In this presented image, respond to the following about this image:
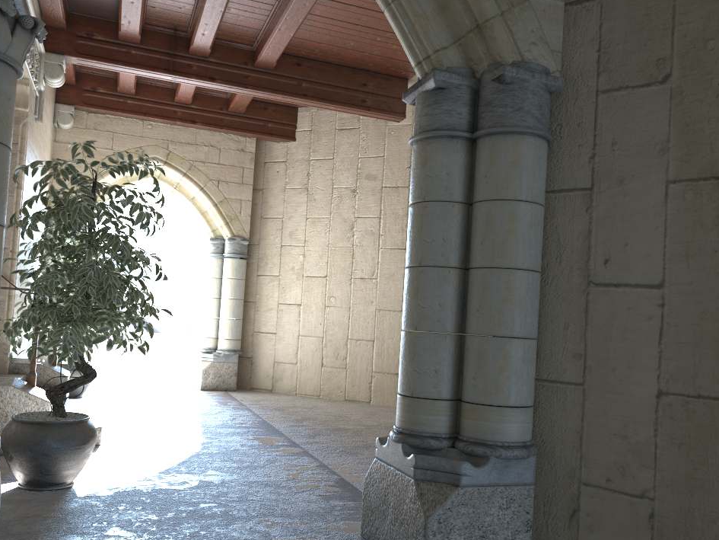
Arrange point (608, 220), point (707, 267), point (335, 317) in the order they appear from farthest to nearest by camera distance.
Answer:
1. point (335, 317)
2. point (608, 220)
3. point (707, 267)

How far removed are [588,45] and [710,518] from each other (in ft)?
5.32

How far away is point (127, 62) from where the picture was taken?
5.96 m

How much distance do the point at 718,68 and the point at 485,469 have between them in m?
1.47

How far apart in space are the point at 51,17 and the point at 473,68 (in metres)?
4.47

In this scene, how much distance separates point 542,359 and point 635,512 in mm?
588

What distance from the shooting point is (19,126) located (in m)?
5.24

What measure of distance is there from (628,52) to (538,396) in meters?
1.22

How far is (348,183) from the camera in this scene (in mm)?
7629

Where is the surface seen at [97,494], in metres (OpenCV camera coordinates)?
(-1.18, 1.01, 3.00)

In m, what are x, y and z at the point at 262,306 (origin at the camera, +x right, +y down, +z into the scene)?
(-1.15, 0.43, 7.94)

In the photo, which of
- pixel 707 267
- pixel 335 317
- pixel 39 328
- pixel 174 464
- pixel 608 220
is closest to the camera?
pixel 707 267

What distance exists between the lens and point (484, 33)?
7.74 feet

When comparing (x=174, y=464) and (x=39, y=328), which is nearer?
(x=39, y=328)

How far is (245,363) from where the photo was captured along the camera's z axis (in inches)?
313

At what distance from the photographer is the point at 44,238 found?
11.1 ft

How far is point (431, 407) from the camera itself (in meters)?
2.33

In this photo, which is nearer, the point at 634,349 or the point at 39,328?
the point at 634,349

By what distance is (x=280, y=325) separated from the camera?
25.6 ft

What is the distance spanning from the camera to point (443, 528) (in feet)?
6.98

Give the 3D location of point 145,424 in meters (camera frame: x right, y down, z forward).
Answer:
(-1.59, 1.15, 4.99)

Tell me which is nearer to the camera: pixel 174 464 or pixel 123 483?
pixel 123 483

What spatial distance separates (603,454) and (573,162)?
3.34 ft
